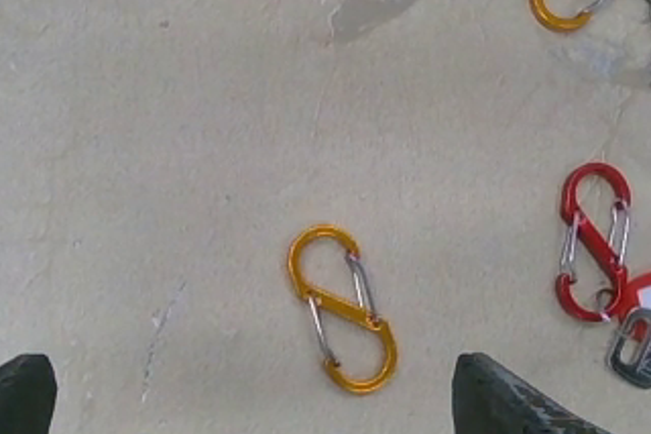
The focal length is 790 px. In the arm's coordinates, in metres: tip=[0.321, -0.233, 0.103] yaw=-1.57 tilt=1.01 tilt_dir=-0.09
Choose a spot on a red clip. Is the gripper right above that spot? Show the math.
Red clip: at (607, 251)
Going straight down, the gripper lands at: (220, 373)
Offset right in the picture ≈ 0.122 m
Offset up in the picture ≈ 0.038 m
Picture right, in the arm's axes = (cos(yaw), sin(yaw)) = (cos(-1.57), sin(-1.57)) = (0.001, -1.000)
Picture up, in the arm's axes = (-sin(yaw), cos(yaw)) = (1.000, 0.001)
Move = offset right · picture right + offset up · picture up = 0.122 · (0.001, -1.000) + 0.038 · (1.000, 0.001) = (0.038, -0.122) m
New position = tip + move = (0.321, -0.233) + (0.038, -0.122) = (0.359, -0.355) m
Length of the move = √(0.038² + (-0.122)²) = 0.128 m
Lined up (within 0.02 m)? 0.128 ≥ 0.02, so no
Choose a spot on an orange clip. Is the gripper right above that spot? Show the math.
Orange clip: at (318, 298)
Going straight down, the gripper lands at: (220, 373)
Offset right in the picture ≈ 0.029 m
Offset up in the picture ≈ 0.022 m
Picture right, in the arm's axes = (cos(yaw), sin(yaw)) = (cos(-1.57), sin(-1.57)) = (0.001, -1.000)
Picture up, in the arm's axes = (-sin(yaw), cos(yaw)) = (1.000, 0.001)
Move = offset right · picture right + offset up · picture up = 0.029 · (0.001, -1.000) + 0.022 · (1.000, 0.001) = (0.022, -0.029) m
New position = tip + move = (0.321, -0.233) + (0.022, -0.029) = (0.343, -0.262) m
Length of the move = √(0.022² + (-0.029)²) = 0.036 m
Lined up (within 0.02 m)? 0.036 ≥ 0.02, so no
